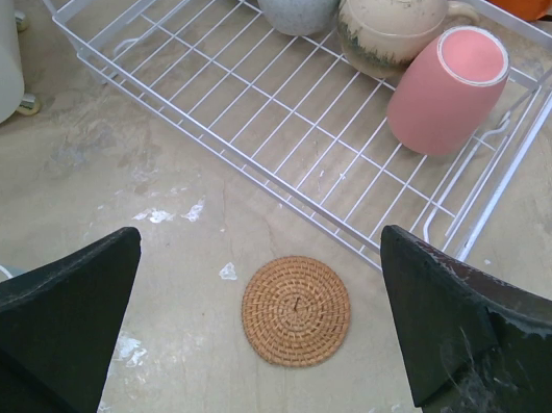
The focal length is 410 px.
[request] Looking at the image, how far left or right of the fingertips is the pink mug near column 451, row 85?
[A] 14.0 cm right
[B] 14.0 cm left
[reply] A
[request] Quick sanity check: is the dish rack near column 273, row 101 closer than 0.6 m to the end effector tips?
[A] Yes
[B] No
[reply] A
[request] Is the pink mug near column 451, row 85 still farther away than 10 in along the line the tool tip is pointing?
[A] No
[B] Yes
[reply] A
